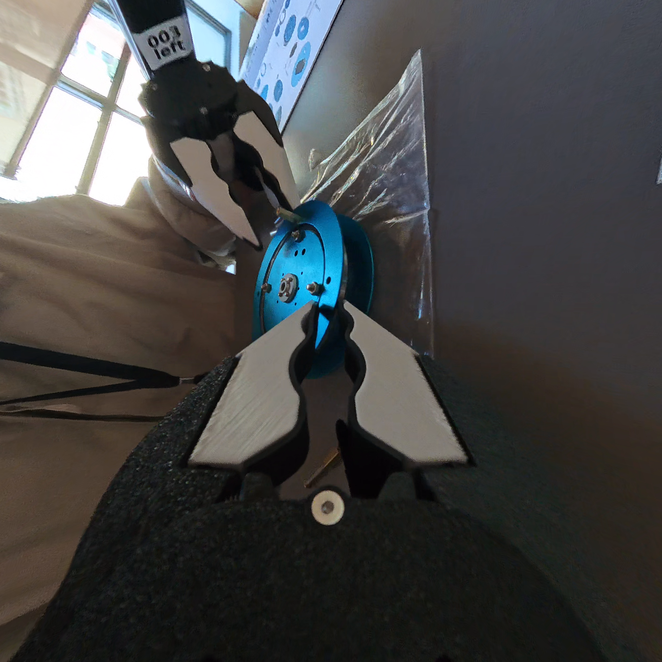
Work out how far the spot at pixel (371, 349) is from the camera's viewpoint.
Roughly 0.098 m.
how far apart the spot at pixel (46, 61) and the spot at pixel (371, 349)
Roughly 3.079 m.
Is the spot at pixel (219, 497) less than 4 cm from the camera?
No.
